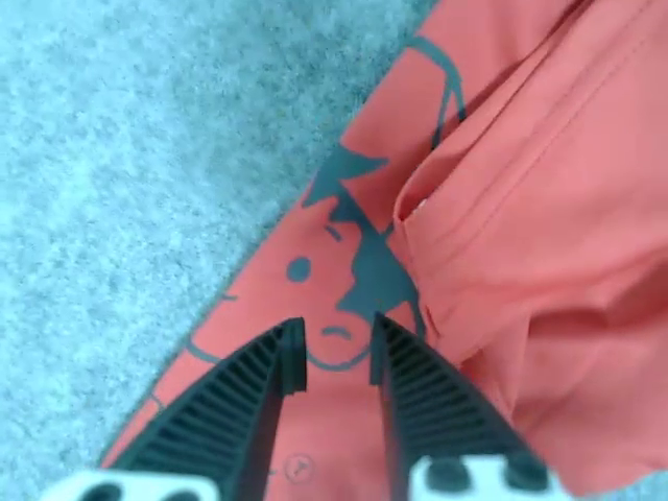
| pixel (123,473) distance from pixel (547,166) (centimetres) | 15 |
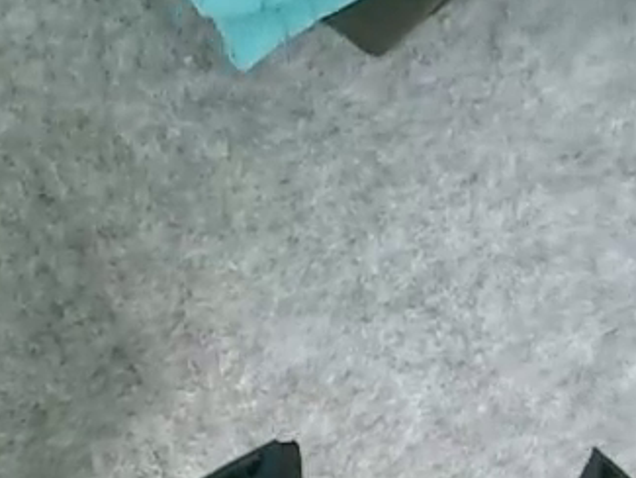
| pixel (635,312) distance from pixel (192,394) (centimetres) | 12 |
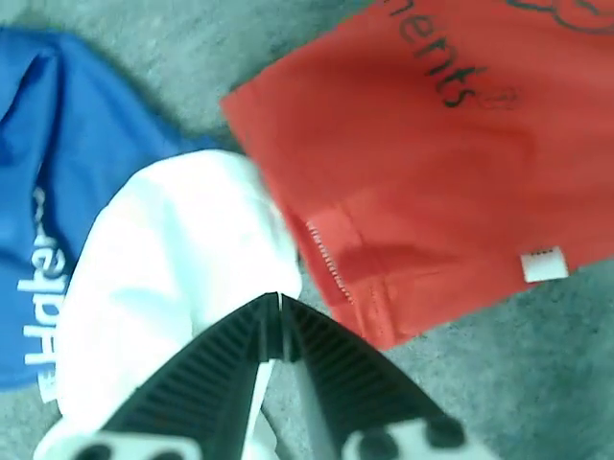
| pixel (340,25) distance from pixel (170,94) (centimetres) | 8 |
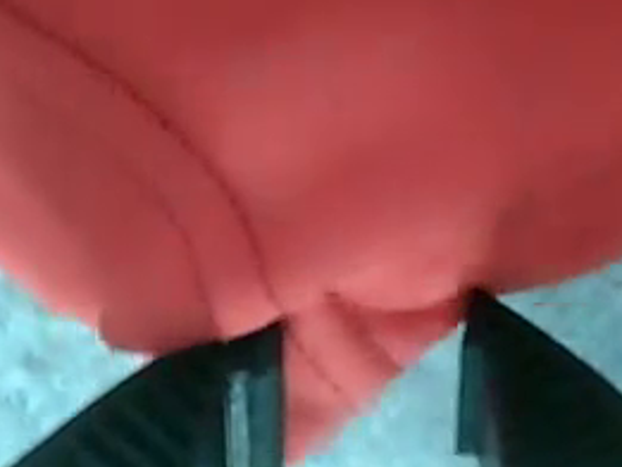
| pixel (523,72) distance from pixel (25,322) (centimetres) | 6 |
